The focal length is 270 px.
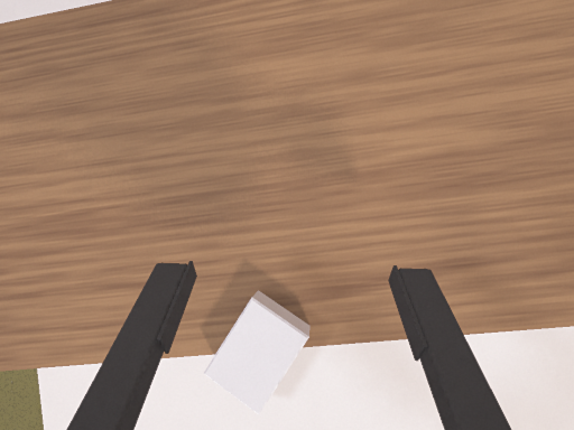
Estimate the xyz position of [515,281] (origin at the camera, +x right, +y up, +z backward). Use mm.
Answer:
(127, -37, -152)

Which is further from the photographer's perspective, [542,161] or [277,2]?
[277,2]

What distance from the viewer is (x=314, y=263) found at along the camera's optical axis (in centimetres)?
16.4

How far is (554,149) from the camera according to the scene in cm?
15.4

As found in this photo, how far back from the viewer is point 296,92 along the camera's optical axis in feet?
0.56

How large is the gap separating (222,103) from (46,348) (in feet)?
0.64

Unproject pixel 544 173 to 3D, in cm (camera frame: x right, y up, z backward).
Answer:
(14.5, 2.4, -15.4)

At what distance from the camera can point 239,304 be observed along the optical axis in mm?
167

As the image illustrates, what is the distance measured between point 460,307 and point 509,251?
42mm

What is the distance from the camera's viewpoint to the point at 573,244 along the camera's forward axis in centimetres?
15.0

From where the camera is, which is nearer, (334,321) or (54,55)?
(334,321)

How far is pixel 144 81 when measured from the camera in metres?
0.18

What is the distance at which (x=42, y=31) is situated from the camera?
19.2cm

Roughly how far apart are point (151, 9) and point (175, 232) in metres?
0.15

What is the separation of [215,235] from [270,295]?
0.164ft

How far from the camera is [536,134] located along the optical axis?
0.510ft

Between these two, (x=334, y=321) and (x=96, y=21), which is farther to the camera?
(x=96, y=21)

